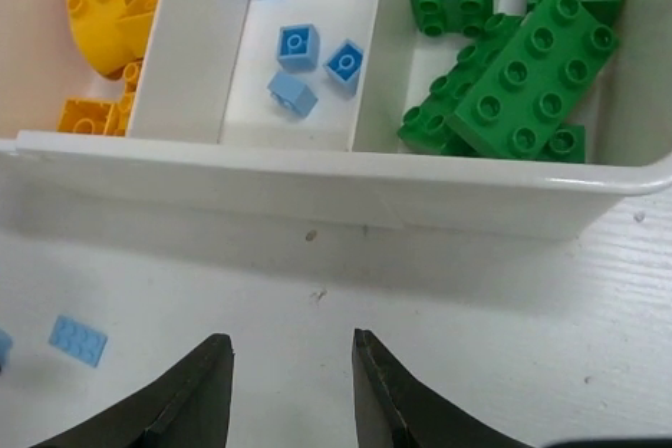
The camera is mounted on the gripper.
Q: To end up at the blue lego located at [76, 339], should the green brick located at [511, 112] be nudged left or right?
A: left
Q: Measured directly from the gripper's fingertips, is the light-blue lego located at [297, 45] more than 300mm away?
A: no
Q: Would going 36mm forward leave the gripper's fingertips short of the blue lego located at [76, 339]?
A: yes
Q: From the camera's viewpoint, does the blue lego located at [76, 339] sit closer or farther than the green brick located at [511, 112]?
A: farther
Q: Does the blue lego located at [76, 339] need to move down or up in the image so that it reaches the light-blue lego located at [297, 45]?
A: up
